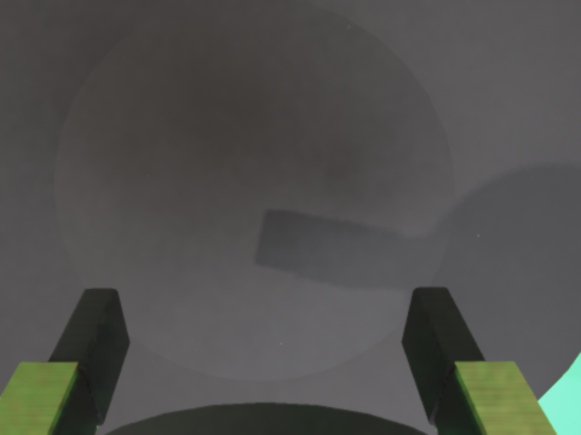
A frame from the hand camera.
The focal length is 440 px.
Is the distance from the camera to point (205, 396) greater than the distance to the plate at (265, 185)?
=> yep
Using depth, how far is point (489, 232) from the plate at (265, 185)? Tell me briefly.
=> Roughly 8.5 cm in a straight line.
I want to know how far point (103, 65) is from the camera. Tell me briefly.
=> Its depth is about 15.4 cm.
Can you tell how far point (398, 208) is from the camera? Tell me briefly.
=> Looks like 17.1 cm.
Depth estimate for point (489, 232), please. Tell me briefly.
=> 17.0 cm from the camera.
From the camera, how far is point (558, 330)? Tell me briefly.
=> Estimated at 17.3 cm.
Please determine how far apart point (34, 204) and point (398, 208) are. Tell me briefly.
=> roughly 14.1 cm
